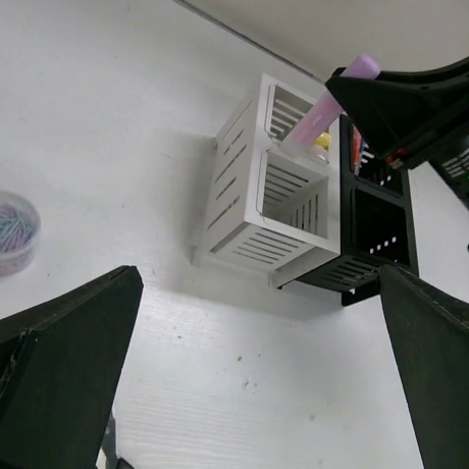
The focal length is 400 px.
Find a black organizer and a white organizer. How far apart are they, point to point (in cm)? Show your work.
Black organizer: pixel (377, 229), depth ≈ 49.8 cm
White organizer: pixel (273, 206), depth ≈ 48.0 cm
Offset across the image ≈ 13.3 cm
Depth offset = 49.8 - 48.0 = 1.8 cm
Straight-line distance = √(offset across the image² + depth offset²) = √(13.3² + 1.8²) = 13.4 cm
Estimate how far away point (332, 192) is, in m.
0.414
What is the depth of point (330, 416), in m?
0.458
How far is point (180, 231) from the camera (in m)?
0.451
